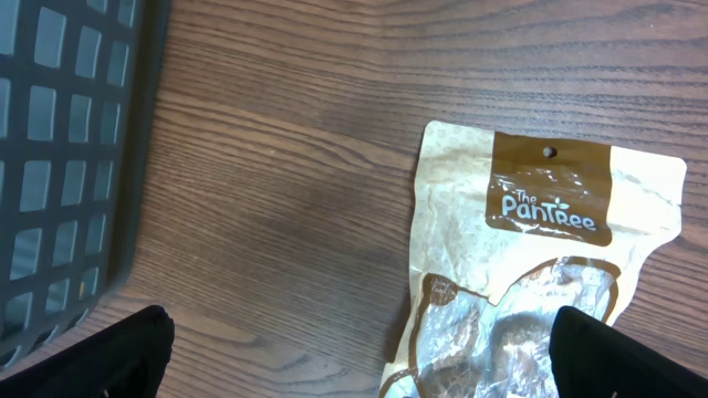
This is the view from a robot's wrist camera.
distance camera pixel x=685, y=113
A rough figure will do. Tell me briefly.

Its depth is about 21 cm.

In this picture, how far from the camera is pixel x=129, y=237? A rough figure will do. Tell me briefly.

Around 27 cm.

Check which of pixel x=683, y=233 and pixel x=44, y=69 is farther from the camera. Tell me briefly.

Pixel x=683, y=233 sits farther back.

